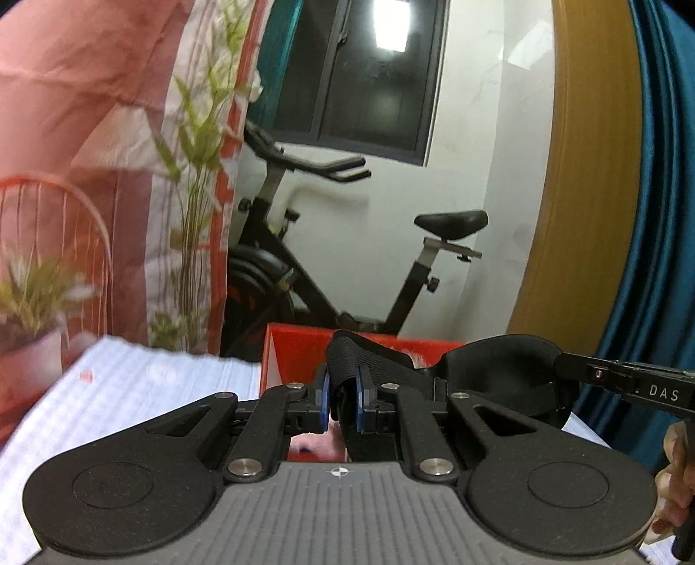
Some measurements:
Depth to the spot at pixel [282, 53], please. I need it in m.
1.303
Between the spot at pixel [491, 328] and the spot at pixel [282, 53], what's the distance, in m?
1.591
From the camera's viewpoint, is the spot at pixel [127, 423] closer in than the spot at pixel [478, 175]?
yes
